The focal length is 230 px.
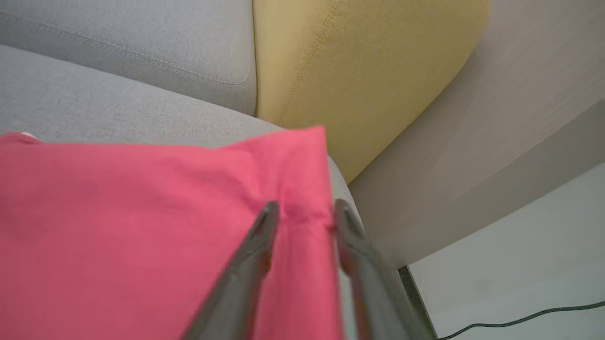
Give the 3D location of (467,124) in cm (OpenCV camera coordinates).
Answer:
(30.8, -12.1, 42.7)

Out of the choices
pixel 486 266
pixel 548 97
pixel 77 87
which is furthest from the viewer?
pixel 486 266

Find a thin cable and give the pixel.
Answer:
(520,320)

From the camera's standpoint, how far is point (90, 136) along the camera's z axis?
18.9 centimetres

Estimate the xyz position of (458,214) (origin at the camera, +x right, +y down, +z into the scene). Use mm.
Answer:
(327, 53, 482)

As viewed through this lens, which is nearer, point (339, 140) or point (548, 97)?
point (548, 97)

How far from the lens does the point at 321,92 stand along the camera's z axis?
16.14 inches

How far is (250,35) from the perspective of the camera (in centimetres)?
58.2

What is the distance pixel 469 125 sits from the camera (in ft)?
1.390

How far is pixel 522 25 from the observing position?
367mm

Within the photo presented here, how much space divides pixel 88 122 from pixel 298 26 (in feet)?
1.107

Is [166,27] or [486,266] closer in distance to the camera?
[166,27]

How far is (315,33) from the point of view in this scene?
0.358 m

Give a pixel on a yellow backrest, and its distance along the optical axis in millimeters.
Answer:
(354,71), 385 millimeters

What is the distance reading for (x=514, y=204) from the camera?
0.490 meters

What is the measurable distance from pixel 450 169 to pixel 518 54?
217mm

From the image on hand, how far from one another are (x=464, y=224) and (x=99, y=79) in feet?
2.275

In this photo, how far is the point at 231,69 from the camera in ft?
1.448

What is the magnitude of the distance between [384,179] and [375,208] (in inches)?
3.09
